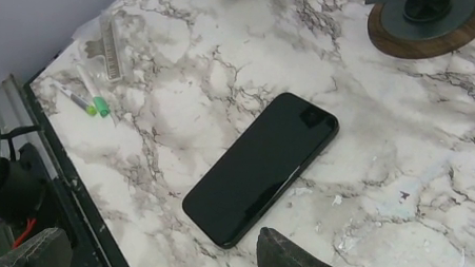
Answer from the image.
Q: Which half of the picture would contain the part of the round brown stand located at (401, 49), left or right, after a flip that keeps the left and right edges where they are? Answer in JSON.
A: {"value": "right"}
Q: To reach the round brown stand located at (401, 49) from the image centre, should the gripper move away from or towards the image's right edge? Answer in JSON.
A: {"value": "towards"}
